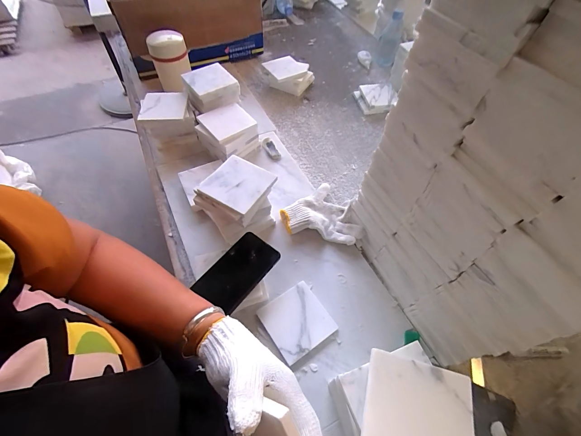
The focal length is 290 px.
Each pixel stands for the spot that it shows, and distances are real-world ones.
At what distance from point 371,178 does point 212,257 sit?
0.305 meters

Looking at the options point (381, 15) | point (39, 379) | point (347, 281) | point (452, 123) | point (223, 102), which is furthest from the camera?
point (381, 15)

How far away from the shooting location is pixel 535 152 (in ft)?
0.788

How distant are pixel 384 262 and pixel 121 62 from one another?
1.038 m

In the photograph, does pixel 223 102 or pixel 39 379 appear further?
pixel 223 102

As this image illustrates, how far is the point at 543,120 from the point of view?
226 mm

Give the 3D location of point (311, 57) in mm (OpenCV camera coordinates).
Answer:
(77, -571, 1020)

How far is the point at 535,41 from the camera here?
22.0 centimetres

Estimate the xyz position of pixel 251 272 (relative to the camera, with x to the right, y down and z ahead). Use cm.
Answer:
(-6.5, 9.1, 47.7)

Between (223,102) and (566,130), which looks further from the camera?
(223,102)

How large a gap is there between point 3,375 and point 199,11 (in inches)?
38.05

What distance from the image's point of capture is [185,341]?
309 millimetres

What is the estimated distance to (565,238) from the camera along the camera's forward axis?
9.95 inches

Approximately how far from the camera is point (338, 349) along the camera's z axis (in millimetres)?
464

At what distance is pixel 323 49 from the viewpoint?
1011mm

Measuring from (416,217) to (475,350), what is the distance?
7.64 inches

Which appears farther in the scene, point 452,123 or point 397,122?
point 397,122

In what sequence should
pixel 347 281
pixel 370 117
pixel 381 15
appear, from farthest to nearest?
pixel 381 15 > pixel 370 117 > pixel 347 281

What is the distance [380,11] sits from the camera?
1.068 meters

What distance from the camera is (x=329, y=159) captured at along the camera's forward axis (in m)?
0.730

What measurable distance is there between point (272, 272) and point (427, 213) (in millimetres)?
279

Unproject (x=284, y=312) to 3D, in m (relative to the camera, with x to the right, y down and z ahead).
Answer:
(-0.010, 0.160, 0.485)

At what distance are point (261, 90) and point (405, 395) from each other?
0.843 m
